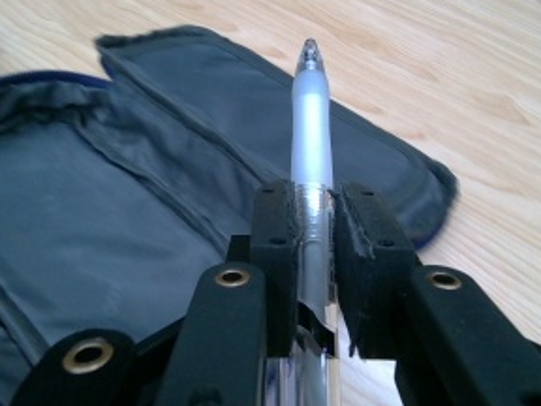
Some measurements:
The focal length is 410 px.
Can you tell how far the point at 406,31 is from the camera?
Depth: 32.6 cm.

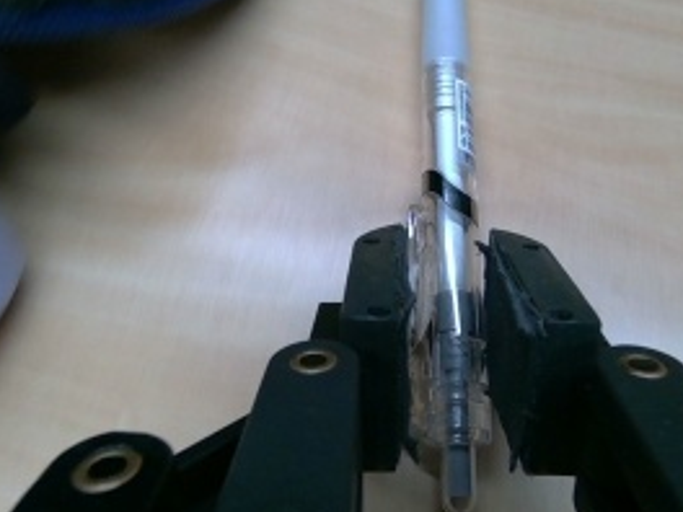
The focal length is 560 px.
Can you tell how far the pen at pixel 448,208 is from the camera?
Depth: 10.1 cm.

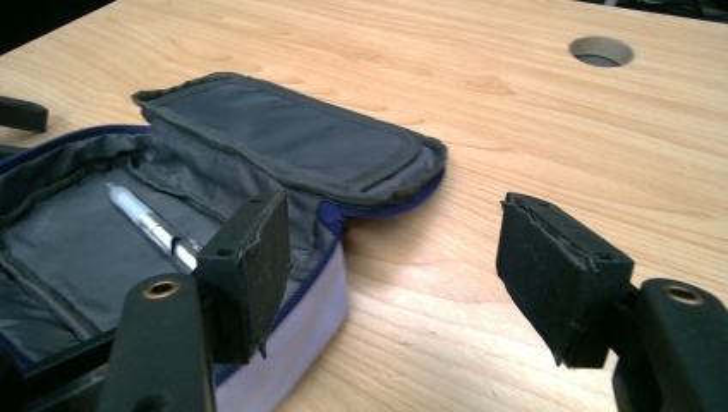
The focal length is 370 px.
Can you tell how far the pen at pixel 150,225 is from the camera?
Depth: 22.1 cm.

